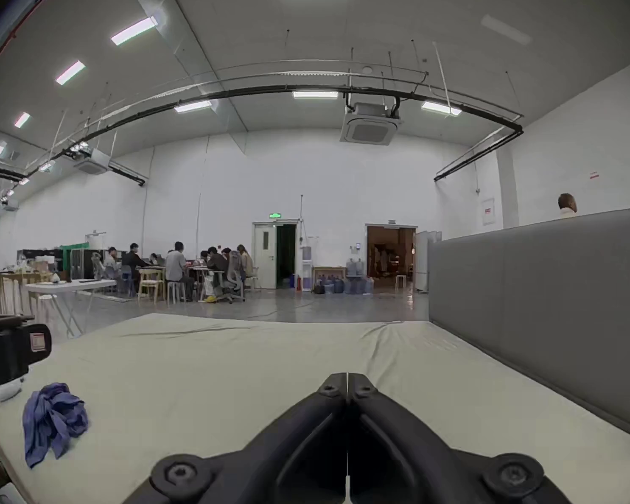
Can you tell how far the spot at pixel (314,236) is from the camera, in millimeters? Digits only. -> 7384
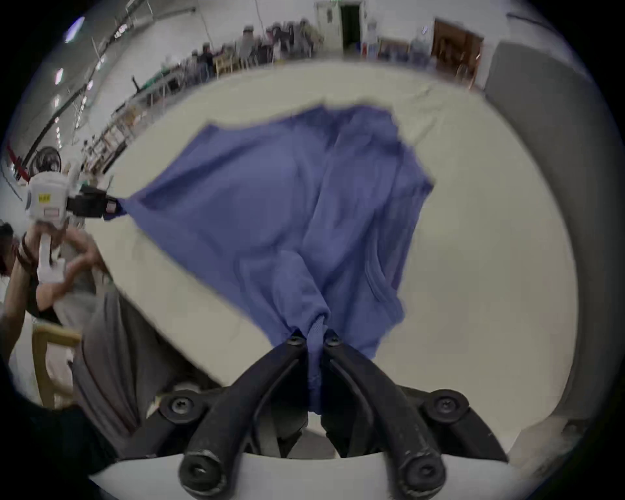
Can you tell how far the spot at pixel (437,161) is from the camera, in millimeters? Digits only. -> 571
